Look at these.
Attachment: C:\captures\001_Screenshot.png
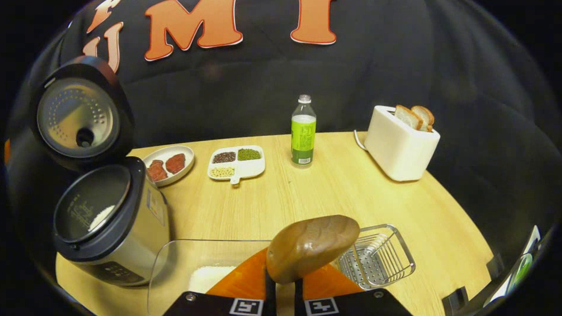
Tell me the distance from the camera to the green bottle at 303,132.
45.3 centimeters.
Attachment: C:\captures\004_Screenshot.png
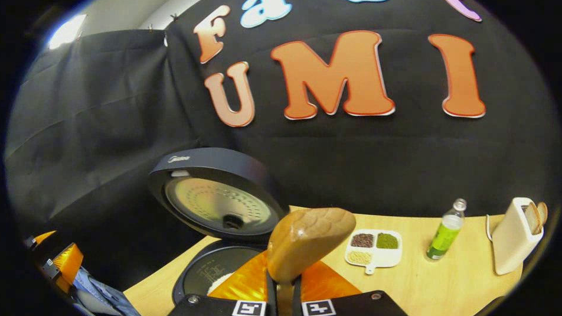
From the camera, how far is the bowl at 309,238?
7.6 centimeters.
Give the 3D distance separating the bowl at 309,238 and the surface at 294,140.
61.3 centimeters.
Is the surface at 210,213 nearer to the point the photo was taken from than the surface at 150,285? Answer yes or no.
Yes.
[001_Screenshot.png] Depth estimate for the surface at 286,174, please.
49.4 centimeters.
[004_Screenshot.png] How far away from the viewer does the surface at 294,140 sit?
67.8 centimeters.
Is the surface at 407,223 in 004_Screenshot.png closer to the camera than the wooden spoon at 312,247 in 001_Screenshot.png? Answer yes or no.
No.
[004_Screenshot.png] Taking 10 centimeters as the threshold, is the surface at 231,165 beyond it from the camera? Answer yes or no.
Yes.
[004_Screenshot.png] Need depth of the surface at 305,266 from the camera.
8.3 centimeters.
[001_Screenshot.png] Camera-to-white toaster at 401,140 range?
39.5 centimeters.
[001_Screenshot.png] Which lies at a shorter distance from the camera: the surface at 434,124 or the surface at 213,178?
The surface at 213,178.
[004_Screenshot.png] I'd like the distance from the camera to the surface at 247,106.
71.1 centimeters.
